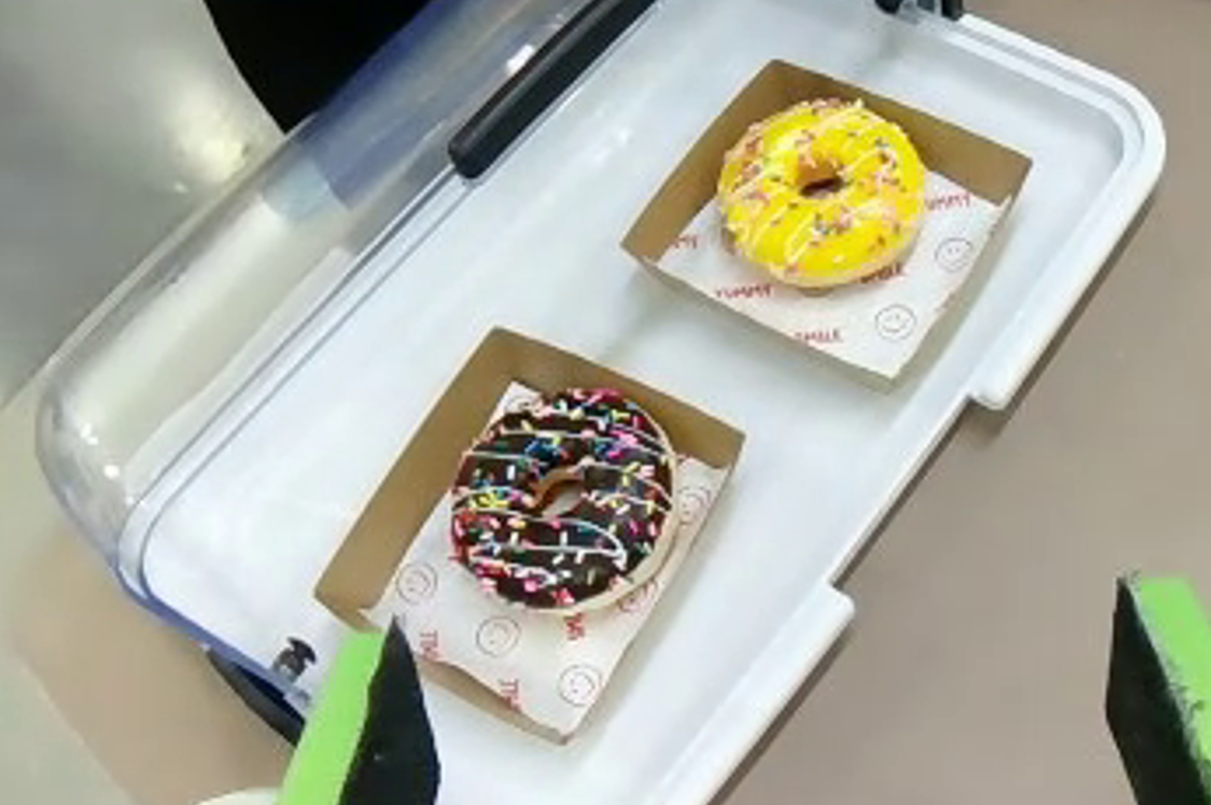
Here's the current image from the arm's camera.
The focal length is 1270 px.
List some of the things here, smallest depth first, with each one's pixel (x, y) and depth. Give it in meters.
chocolate sprinkle donut: [565, 502]; 0.493 m
cardboard box: [358, 575]; 0.501 m
yellow donut: [817, 194]; 0.572 m

